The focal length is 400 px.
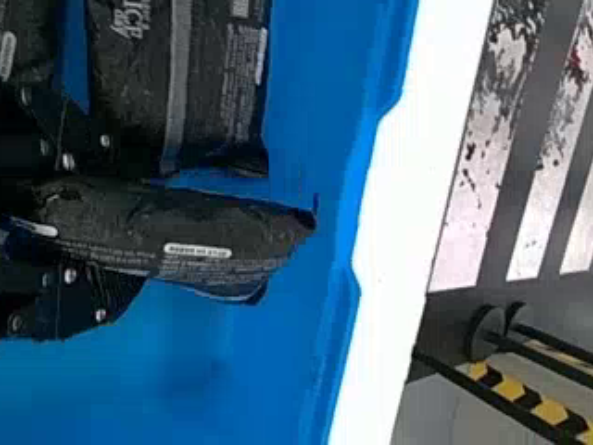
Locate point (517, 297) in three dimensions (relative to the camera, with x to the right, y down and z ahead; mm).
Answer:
(1304, 444, 2426)

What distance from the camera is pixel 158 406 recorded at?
0.219m

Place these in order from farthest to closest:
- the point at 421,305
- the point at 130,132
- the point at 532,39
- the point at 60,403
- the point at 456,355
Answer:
the point at 456,355, the point at 532,39, the point at 421,305, the point at 60,403, the point at 130,132

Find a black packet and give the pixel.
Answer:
[199, 227]

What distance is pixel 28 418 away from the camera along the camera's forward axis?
187 millimetres

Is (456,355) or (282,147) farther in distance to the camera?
(456,355)

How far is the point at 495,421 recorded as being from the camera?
2.128m

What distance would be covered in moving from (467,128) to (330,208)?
1.693m

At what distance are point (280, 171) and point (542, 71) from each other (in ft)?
7.176

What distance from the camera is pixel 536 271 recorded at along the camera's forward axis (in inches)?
98.20

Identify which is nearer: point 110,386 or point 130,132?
point 130,132

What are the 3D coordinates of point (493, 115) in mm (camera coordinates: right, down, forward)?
(855, -465, 1777)

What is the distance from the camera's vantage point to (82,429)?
19.4 centimetres

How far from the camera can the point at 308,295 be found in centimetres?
20.3

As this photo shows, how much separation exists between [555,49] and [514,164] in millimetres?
572

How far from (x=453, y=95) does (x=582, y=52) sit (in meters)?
2.386

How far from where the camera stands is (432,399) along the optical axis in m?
2.077

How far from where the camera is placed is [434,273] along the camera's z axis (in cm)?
180.6
